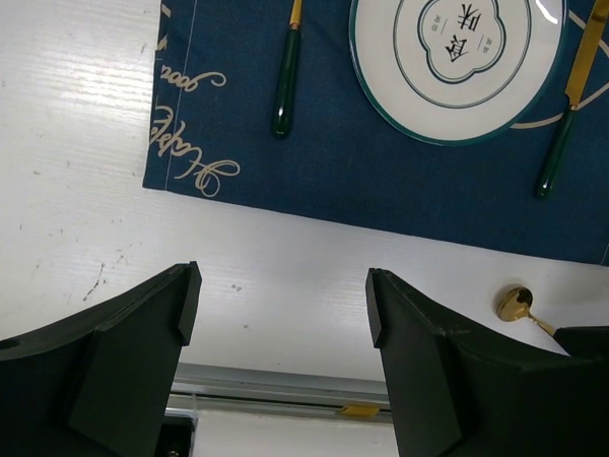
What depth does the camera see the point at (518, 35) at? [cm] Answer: 33
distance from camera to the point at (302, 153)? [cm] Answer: 34
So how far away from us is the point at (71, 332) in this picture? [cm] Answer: 8
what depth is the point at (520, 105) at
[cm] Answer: 35
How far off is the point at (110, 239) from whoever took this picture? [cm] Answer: 34
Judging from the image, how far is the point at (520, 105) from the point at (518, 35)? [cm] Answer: 6
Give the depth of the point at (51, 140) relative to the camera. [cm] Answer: 31
